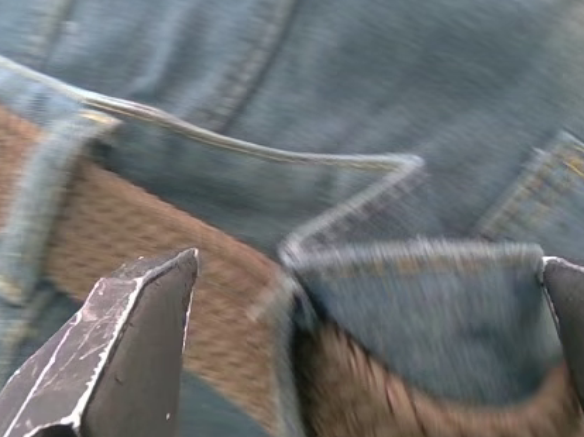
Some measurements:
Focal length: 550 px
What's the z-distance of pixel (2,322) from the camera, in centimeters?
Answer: Maybe 15.0 cm.
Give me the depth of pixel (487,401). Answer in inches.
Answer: It's roughly 3.6 in from the lens.
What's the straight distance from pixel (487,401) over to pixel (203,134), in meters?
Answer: 0.103 m
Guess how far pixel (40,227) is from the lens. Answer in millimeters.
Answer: 148 mm.
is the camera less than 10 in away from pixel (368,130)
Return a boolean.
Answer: true
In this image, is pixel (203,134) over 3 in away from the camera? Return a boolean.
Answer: true
